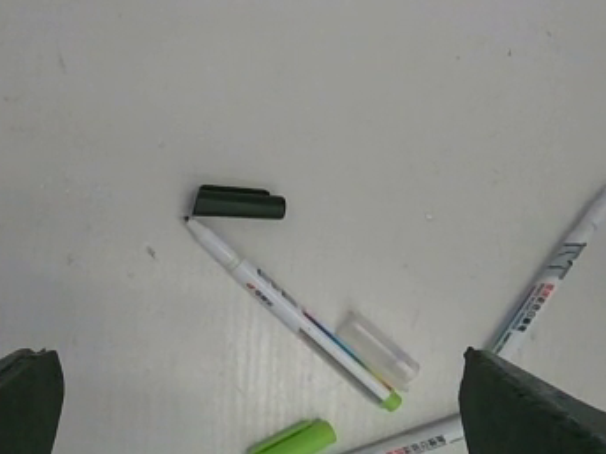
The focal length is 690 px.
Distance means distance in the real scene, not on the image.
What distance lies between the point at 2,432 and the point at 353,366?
0.709 feet

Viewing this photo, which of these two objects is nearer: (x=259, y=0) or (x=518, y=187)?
(x=259, y=0)

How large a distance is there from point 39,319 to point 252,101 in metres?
0.136

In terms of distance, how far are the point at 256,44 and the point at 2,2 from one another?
112mm

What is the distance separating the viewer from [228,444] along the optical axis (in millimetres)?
301

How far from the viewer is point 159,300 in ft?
0.982

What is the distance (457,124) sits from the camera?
353 mm

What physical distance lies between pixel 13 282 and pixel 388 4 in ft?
0.722

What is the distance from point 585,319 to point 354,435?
0.138 metres

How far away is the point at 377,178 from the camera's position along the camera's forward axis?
1.105 feet

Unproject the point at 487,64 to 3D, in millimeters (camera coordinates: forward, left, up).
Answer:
(362, -92, 82)

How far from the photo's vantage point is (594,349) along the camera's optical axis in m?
0.363

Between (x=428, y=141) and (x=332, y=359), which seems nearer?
(x=332, y=359)

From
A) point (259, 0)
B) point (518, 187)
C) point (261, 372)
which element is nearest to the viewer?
point (261, 372)

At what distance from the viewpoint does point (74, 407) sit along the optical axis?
0.283 meters

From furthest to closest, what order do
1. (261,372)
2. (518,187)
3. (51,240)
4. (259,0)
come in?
1. (518,187)
2. (259,0)
3. (261,372)
4. (51,240)

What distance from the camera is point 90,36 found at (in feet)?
0.998

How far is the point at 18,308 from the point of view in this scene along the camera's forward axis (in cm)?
28.1

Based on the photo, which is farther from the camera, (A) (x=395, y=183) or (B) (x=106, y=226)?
(A) (x=395, y=183)

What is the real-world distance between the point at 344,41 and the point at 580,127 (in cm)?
13.5

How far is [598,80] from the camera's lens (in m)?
0.381

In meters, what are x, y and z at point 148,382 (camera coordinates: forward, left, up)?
(0.294, 0.067, -0.068)

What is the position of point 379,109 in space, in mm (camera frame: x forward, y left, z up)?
(341, -36, 56)
